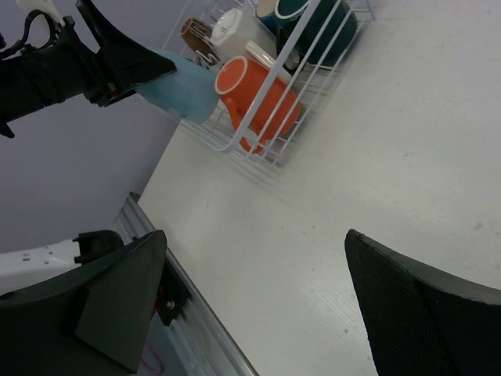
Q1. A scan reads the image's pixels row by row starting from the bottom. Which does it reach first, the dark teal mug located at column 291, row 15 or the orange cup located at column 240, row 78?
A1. the orange cup

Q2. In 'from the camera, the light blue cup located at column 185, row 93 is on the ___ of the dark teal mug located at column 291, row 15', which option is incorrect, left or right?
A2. right

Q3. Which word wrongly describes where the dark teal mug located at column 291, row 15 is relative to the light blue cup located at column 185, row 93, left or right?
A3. left

